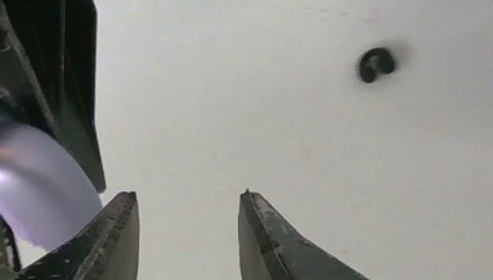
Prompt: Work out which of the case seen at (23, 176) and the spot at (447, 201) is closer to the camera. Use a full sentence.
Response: Of the case seen at (23, 176) and the spot at (447, 201), the one in front from the camera's view is the case seen at (23, 176).

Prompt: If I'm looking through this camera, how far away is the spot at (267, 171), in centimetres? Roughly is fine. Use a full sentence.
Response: The spot at (267, 171) lies at roughly 40 centimetres from the camera.

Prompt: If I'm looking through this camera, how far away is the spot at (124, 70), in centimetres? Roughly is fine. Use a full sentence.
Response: Seen from the camera, the spot at (124, 70) lies at a depth of 43 centimetres.

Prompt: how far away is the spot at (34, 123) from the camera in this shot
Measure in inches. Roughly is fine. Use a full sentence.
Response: The estimated depth of the spot at (34, 123) from the camera is 8 inches.

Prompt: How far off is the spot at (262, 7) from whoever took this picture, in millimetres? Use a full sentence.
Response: The spot at (262, 7) is at a depth of 417 millimetres.

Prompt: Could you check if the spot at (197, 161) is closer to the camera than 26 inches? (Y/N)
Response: Y

